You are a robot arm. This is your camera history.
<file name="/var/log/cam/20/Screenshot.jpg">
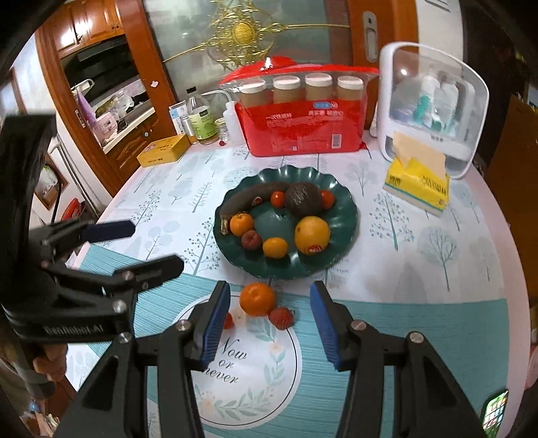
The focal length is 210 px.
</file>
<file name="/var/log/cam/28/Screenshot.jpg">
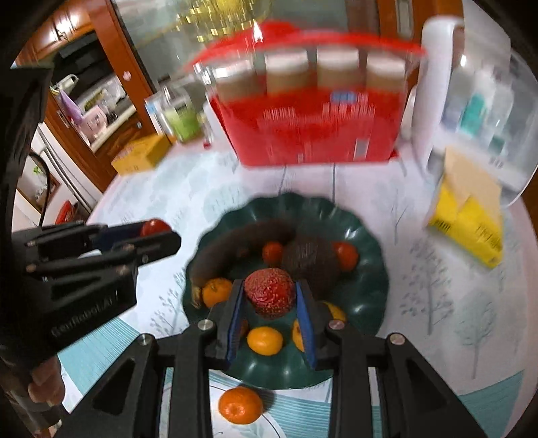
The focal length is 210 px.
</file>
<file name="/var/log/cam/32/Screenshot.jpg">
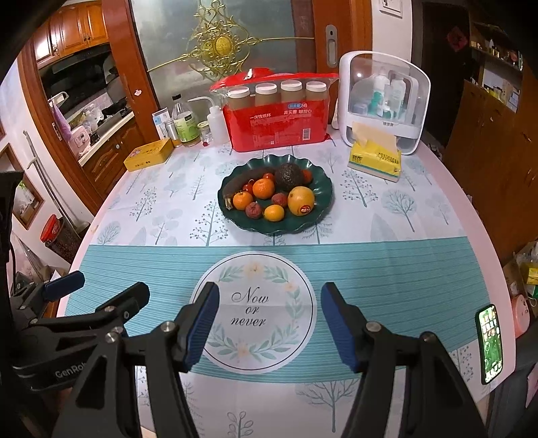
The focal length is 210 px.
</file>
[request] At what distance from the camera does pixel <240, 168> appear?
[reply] 47.6 cm
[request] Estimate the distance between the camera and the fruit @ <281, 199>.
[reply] 38.6 cm
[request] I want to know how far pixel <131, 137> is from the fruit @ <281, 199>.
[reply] 176.6 cm
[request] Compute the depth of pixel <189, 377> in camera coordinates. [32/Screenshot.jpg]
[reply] 23.3 cm
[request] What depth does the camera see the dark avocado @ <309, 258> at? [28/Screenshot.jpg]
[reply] 18.4 cm
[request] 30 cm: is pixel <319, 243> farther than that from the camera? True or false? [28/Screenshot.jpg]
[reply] false
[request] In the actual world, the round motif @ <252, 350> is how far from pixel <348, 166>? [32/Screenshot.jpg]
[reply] 46.2 cm
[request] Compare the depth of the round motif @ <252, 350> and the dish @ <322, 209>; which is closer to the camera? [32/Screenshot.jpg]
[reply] the round motif
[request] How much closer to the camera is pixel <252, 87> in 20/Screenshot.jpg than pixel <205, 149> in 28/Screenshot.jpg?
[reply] 10.4 cm
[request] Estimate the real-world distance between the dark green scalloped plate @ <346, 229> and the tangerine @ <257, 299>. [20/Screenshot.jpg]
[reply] 16.6 cm
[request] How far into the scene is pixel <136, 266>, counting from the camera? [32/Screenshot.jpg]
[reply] 36.3 cm
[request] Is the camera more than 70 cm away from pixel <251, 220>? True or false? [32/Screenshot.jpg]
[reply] false
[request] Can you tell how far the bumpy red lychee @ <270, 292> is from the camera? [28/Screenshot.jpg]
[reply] 10.2 cm
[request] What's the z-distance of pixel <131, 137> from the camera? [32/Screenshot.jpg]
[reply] 137.0 cm
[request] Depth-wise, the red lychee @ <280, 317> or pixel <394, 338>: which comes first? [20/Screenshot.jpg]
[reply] pixel <394, 338>
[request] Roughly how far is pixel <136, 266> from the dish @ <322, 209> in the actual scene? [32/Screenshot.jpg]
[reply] 39.6 cm
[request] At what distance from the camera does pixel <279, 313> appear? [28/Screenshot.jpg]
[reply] 10.4 cm
